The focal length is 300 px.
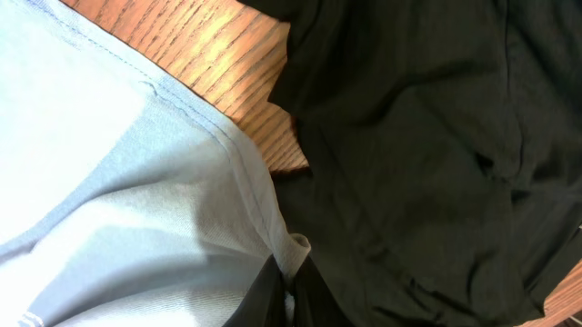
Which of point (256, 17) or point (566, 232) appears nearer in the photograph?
point (256, 17)

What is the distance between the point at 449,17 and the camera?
0.165 meters

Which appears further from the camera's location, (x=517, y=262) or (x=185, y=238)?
(x=517, y=262)

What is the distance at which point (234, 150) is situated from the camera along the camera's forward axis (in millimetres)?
190

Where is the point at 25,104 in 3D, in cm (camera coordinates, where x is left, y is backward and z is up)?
(15.3, -17.0, 3.4)

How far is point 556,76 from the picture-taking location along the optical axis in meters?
0.184

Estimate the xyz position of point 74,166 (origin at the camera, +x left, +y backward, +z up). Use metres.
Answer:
(0.134, -0.183, -0.003)

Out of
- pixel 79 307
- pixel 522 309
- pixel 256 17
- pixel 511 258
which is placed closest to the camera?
pixel 256 17

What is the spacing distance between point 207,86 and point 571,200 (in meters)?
0.287

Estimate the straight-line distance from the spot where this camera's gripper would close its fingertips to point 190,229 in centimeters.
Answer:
10.9

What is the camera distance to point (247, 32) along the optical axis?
0.175m

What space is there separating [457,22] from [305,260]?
163 mm

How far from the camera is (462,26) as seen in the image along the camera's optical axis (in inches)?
6.57

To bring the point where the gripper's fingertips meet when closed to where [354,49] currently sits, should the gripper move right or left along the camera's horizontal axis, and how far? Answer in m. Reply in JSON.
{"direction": "right", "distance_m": 0.037}

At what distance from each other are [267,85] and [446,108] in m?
0.110

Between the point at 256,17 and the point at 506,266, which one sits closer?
the point at 256,17

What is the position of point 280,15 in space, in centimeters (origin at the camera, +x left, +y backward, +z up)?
(0.4, -16.4, 8.2)

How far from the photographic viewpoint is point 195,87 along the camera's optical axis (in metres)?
0.185

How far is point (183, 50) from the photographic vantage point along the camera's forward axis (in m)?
0.176

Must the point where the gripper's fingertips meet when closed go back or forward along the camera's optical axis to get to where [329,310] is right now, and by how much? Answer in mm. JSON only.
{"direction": "back", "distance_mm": 35}

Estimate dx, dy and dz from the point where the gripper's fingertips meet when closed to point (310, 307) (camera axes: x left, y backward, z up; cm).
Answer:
(-0.5, 3.5, 0.5)

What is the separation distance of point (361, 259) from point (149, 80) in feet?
0.644

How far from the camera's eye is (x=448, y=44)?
0.552 feet

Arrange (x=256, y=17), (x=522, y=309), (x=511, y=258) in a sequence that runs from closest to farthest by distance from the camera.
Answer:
(x=256, y=17) < (x=511, y=258) < (x=522, y=309)

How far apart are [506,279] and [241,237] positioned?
22.7cm

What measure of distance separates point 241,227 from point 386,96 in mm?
120

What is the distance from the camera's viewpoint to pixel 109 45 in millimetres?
170
